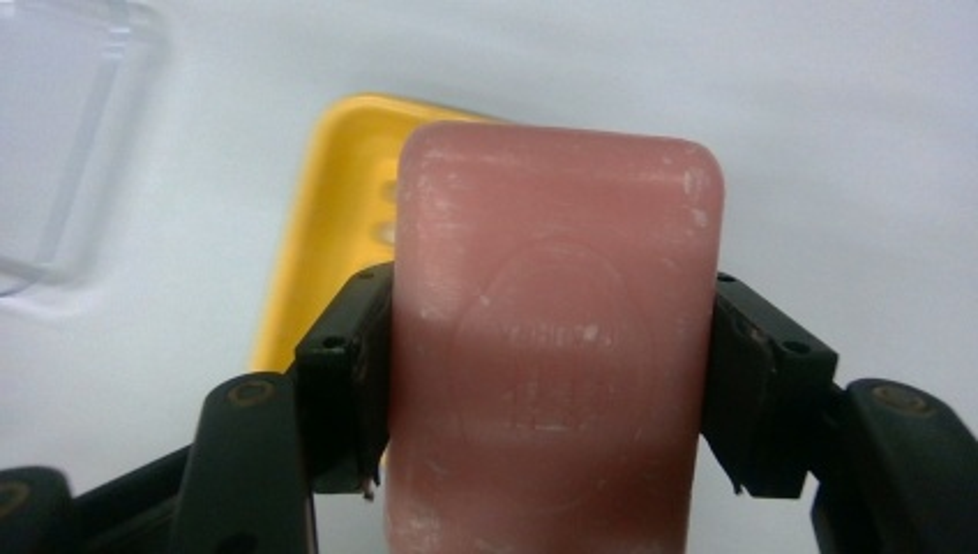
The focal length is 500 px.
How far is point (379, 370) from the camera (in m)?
0.08
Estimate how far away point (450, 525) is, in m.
0.08
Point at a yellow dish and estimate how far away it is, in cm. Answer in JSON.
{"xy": [340, 227], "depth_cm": 19.7}
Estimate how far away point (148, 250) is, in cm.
21.8
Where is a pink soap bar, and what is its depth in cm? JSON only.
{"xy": [559, 222], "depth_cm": 7.4}
